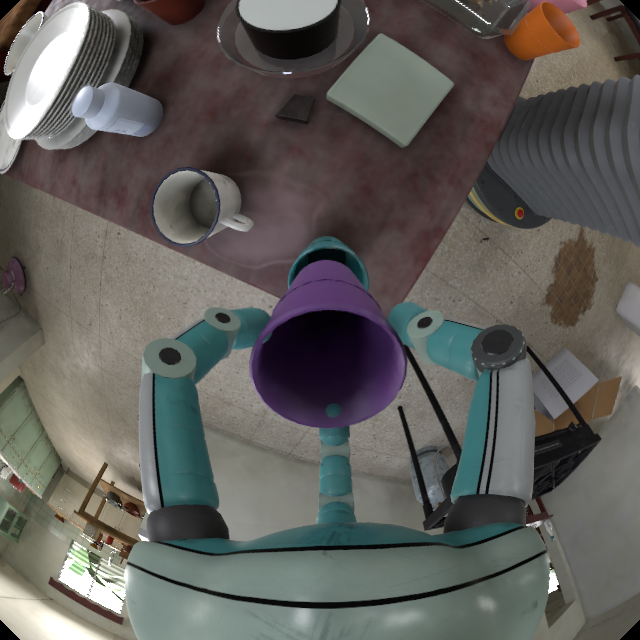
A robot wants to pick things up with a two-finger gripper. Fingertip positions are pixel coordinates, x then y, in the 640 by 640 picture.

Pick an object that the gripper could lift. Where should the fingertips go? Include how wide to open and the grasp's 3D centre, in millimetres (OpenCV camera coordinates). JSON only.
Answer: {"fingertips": [[210, 163], [218, 241]], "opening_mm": 90, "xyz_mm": [-116, -129, 254]}

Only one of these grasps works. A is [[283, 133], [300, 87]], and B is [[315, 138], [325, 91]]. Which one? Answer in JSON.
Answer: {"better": "A", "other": "slips"}

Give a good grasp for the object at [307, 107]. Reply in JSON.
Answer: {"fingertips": [[290, 130], [306, 92]]}

